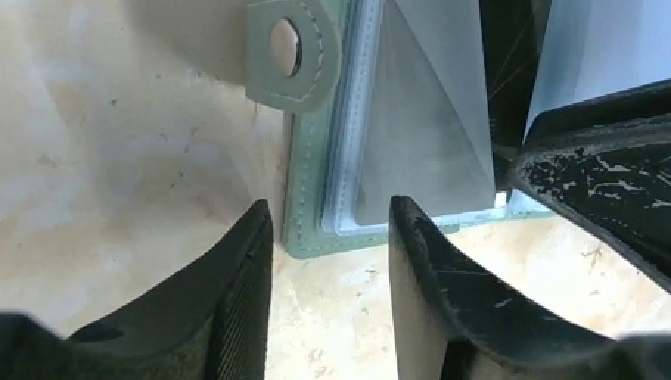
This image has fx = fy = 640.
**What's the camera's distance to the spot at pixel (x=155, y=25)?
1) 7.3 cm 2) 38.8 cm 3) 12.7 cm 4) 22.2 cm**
3

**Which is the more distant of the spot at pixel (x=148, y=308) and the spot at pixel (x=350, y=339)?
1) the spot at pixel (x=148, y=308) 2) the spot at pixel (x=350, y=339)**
2

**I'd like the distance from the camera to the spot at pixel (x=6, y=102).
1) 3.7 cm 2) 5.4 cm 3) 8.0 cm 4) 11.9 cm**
4

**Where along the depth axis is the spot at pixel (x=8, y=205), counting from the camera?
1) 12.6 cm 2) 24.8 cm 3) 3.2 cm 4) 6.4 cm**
1

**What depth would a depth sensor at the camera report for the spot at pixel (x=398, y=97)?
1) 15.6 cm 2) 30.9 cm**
1

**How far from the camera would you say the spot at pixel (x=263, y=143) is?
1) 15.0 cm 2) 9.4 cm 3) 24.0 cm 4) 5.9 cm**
1

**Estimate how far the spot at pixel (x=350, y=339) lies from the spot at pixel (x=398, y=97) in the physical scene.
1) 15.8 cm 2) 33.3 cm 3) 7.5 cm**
3

